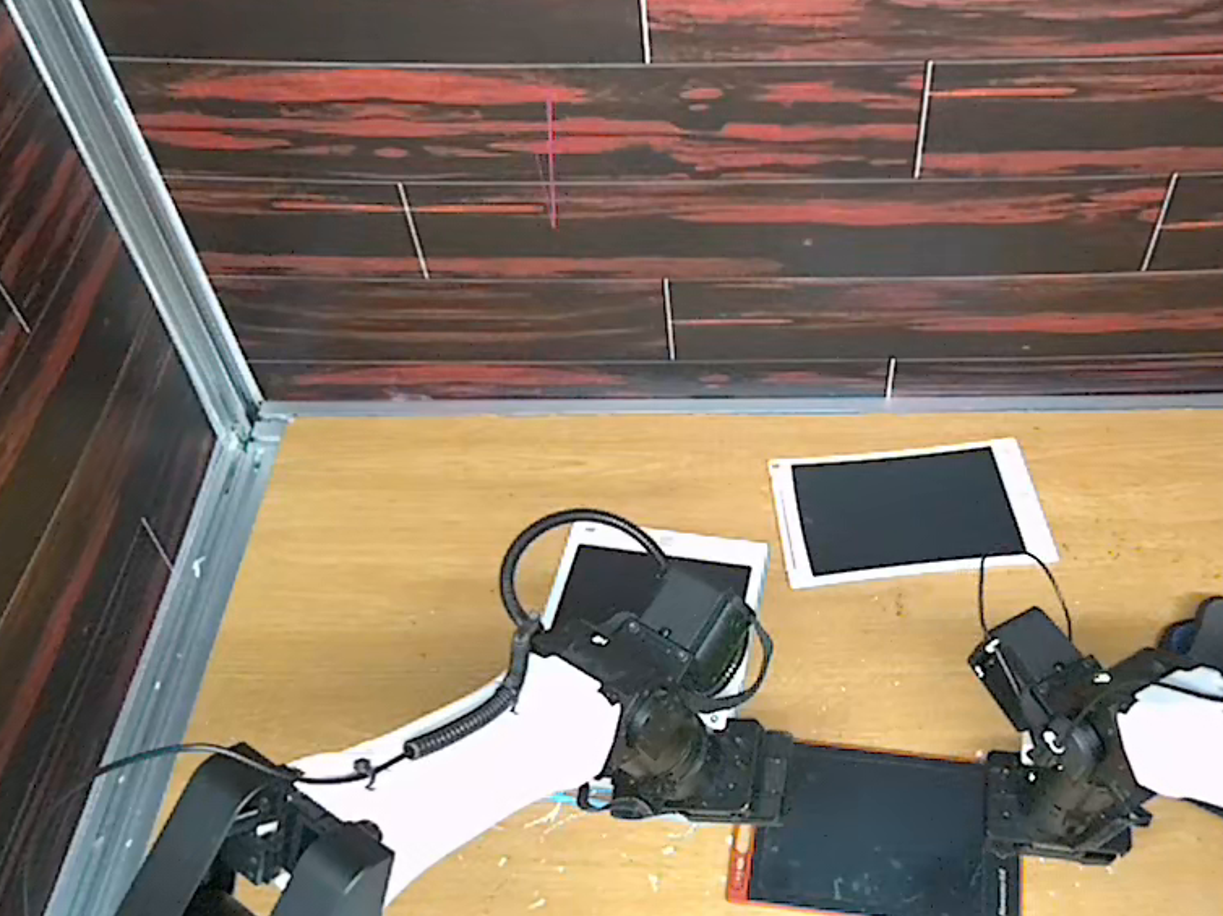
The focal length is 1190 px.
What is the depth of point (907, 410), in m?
1.24
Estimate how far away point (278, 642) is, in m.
1.04
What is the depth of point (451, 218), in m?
1.06
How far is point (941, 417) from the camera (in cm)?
123.1
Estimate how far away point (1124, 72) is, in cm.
95.8
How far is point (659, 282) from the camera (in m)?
1.12
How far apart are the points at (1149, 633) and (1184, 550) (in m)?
0.11
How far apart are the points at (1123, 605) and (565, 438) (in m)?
0.57
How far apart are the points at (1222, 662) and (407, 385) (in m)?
0.84
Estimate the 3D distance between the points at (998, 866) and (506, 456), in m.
0.62
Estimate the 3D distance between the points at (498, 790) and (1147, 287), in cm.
84.3
